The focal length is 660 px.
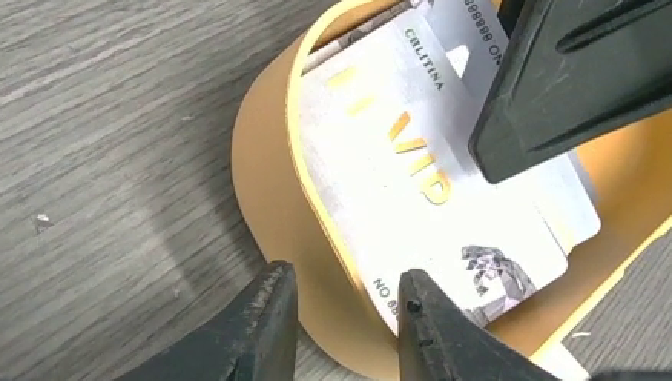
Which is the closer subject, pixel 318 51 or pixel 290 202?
pixel 290 202

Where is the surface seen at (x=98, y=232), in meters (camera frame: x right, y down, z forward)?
(-0.056, 0.010, 0.159)

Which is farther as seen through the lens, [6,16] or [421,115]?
[421,115]

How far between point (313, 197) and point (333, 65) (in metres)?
0.05

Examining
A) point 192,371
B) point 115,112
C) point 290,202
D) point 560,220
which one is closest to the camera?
point 192,371

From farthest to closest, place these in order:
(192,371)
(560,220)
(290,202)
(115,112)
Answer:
(560,220) → (115,112) → (290,202) → (192,371)

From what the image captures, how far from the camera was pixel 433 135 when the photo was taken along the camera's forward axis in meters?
0.18

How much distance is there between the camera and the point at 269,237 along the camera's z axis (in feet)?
0.52

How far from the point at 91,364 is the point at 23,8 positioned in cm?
8.6

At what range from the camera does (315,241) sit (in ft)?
0.48

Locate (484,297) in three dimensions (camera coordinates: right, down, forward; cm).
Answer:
(4.1, 3.0, 18.3)

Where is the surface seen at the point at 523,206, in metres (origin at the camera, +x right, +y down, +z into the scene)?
(0.054, 0.005, 0.190)

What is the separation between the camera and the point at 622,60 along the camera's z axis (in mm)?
158

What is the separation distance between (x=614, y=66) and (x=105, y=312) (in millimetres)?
135

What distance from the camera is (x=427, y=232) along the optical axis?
0.592 ft

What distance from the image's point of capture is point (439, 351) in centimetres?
9.2

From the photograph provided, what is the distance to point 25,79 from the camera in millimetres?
158

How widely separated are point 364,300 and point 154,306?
2.13 inches

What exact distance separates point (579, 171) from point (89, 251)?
162 millimetres

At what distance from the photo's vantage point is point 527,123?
16.4cm

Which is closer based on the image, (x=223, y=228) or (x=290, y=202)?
(x=290, y=202)

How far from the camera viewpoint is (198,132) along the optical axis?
178 mm

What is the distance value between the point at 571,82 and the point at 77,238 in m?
0.12
